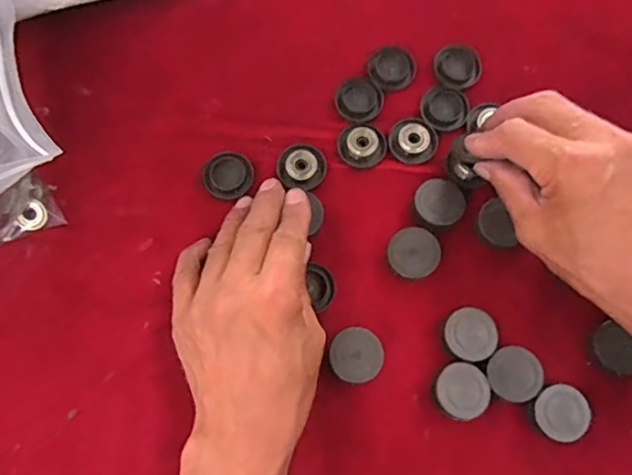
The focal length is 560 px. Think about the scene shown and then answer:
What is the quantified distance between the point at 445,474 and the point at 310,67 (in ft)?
0.930

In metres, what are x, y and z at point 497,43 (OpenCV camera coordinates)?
(0.131, -0.140, 0.404)

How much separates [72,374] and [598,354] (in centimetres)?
32.5

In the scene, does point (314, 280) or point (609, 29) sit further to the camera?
point (609, 29)

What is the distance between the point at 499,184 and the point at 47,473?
1.058 feet

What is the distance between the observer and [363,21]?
1.350 feet

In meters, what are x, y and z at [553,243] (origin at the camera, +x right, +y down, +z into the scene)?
(0.130, 0.003, 0.306)

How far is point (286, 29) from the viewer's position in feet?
1.326

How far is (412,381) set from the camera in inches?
13.69

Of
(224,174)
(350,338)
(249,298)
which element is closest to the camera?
(249,298)

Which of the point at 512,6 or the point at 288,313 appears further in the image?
the point at 512,6

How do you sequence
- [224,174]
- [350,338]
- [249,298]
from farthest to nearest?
[224,174], [350,338], [249,298]

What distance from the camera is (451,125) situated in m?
0.391

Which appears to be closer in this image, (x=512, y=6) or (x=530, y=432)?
(x=530, y=432)

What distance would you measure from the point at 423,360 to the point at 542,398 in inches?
2.85

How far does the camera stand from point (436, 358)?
0.352m

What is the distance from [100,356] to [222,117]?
0.586 ft

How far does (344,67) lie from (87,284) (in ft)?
0.755

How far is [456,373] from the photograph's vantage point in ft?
1.103

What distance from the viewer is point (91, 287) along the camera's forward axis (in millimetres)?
360

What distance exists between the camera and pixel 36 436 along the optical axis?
13.23 inches

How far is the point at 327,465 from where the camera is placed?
328 mm

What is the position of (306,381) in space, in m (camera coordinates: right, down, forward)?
(-0.005, 0.077, 0.298)
